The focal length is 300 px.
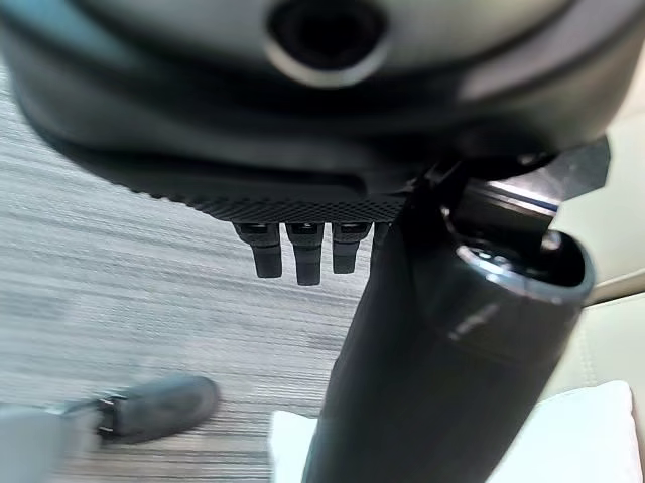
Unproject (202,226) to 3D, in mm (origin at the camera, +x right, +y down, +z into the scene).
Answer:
(-258, -51, 583)

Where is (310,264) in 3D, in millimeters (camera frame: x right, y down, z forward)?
(-14, 6, 166)

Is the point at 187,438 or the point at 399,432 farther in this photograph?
the point at 187,438

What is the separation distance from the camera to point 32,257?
0.49 metres

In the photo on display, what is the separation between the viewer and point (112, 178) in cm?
6.6

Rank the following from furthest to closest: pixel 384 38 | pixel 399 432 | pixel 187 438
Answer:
pixel 187 438 → pixel 399 432 → pixel 384 38

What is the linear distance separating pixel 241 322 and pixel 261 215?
0.50 meters

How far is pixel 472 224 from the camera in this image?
65 mm

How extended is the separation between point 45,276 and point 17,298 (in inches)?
1.93

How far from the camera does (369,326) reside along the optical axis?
0.08 metres

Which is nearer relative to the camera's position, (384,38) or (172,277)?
(384,38)

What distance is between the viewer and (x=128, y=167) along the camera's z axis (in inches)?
2.48

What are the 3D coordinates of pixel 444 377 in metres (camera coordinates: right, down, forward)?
(0.024, 0.028, 0.068)

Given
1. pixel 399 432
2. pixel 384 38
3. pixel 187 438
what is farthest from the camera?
pixel 187 438

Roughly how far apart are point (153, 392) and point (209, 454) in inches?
5.14

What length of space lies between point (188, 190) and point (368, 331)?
2.18 inches

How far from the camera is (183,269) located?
54.8 centimetres

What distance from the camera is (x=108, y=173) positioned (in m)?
0.07

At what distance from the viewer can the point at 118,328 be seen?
49.2cm

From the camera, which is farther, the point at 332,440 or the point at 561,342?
the point at 332,440

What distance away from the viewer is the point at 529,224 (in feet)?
0.20

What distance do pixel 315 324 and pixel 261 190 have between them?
54.2 cm

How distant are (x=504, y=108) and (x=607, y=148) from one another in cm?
3.2
